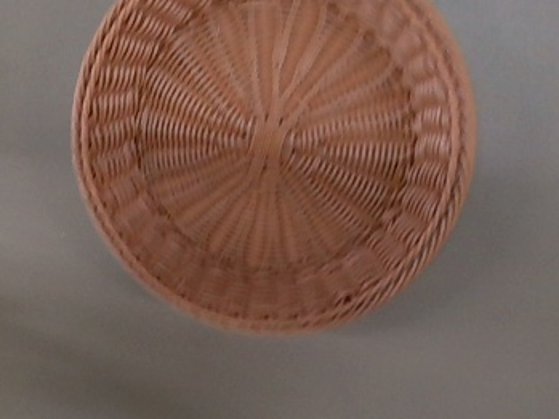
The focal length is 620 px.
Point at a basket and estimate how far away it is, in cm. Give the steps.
Location: (276, 135)
Opposite edges: (74, 129), (474, 129)
Span in the image = 474 − 74 = 400 px
Actual span ≈ 28.7 cm
Depth = focal length × actual span / span in the image = 620 × 28.7 / 400 = 44.5 cm
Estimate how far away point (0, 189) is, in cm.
55.0
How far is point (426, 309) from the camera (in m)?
0.524
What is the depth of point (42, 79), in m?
0.511
